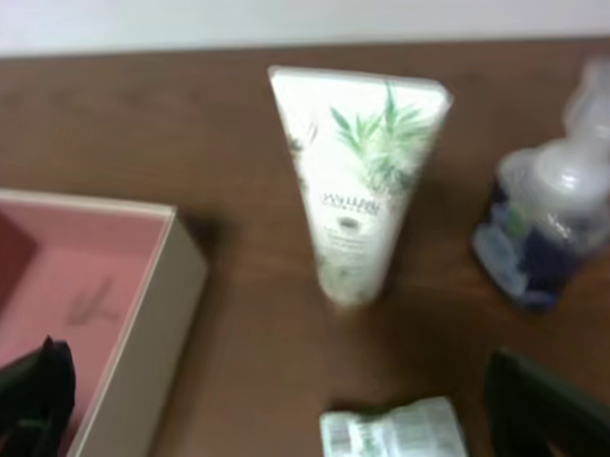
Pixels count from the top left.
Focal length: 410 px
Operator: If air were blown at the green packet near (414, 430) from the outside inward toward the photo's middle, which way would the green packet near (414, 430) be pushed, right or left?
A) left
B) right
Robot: A)
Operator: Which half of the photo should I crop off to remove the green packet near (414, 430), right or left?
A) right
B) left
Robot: A)
